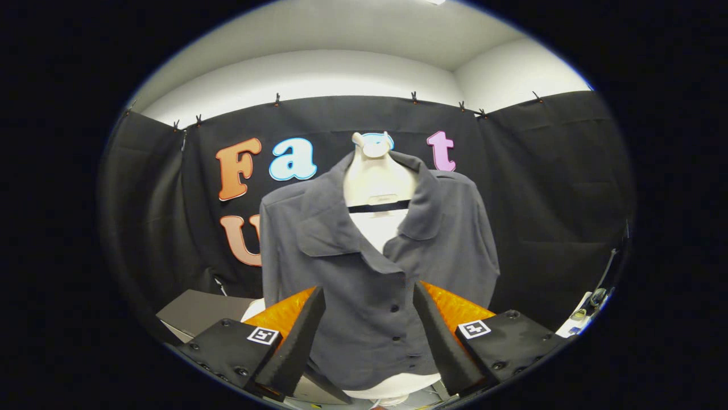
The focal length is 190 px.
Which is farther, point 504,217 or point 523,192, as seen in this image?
point 504,217

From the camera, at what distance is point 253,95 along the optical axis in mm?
848

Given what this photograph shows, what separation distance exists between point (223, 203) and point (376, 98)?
1.159 metres

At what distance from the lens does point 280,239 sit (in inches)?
10.89

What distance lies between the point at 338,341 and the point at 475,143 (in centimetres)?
135.6

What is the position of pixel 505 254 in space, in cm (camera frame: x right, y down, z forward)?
(86.9, 30.5, 91.6)

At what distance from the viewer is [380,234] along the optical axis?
0.941ft

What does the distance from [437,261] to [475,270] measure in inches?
3.53

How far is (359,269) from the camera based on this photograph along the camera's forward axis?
27.5 cm

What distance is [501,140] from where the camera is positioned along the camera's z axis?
2.990ft

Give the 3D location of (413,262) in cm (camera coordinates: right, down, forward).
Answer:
(7.3, 9.3, 29.0)

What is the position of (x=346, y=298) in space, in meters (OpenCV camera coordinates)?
(-0.037, 0.161, 0.275)

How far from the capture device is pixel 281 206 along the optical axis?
0.286 metres

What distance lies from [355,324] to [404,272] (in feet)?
0.488

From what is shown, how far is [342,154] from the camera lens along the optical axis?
0.934 m

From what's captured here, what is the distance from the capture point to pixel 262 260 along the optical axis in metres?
0.257

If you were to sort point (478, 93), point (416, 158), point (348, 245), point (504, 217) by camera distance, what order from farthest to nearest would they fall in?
point (478, 93) > point (504, 217) > point (416, 158) > point (348, 245)

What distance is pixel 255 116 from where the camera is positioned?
83.3 cm

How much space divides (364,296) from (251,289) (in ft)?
3.350

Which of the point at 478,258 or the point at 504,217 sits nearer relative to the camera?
the point at 478,258

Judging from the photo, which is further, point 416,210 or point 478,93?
point 478,93

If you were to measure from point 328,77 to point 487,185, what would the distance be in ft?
4.736

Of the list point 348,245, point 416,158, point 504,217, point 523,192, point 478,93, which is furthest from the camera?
point 478,93
